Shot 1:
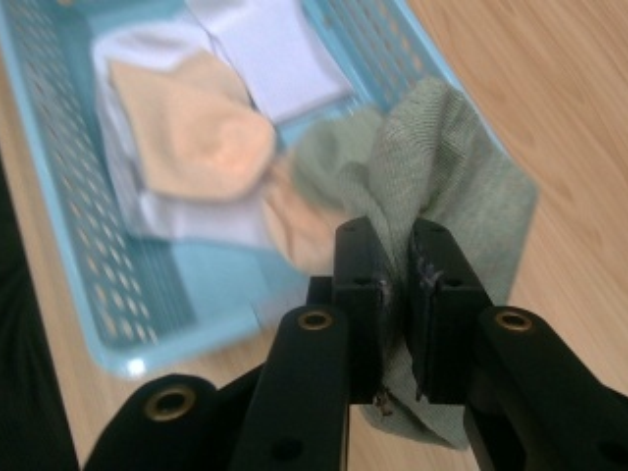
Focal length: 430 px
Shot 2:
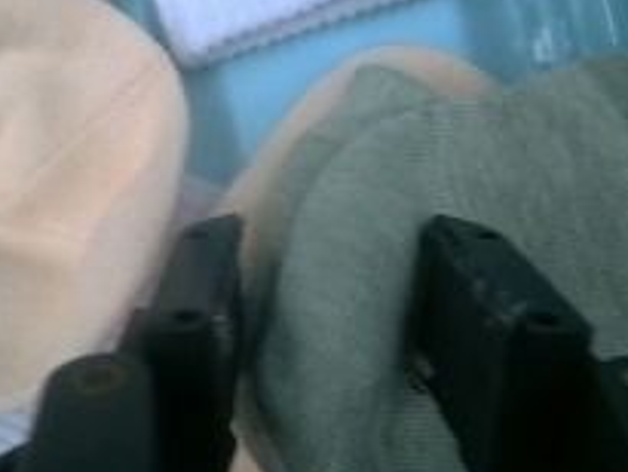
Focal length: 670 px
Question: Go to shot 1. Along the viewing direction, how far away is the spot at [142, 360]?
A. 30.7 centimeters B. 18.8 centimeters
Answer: B.

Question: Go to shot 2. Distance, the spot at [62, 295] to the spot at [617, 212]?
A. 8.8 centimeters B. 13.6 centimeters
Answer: A.

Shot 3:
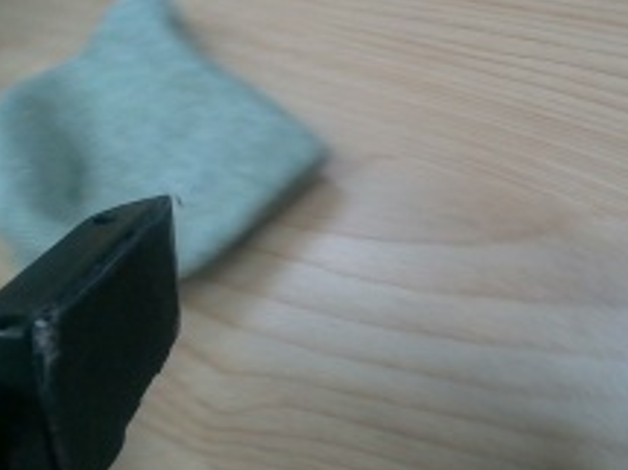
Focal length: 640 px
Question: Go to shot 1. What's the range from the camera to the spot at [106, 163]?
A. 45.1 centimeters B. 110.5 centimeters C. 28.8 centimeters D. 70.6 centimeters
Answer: C.

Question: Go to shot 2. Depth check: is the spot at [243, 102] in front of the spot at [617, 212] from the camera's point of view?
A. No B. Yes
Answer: A.

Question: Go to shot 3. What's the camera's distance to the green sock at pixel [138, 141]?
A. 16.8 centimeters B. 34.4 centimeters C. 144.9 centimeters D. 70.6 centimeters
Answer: A.

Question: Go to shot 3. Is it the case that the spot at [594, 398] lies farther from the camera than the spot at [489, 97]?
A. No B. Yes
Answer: A.

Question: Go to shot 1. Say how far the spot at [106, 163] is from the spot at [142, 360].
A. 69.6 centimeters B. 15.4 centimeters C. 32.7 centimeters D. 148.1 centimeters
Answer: B.

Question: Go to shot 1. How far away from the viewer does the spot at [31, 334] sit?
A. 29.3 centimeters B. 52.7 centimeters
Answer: A.

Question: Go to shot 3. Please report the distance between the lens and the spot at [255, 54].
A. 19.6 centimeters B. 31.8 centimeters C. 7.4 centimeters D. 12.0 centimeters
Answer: A.

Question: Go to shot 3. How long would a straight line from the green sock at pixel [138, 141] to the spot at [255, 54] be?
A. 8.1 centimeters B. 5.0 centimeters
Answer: B.

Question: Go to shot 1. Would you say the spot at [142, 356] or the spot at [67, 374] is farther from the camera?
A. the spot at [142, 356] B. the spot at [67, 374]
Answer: B.

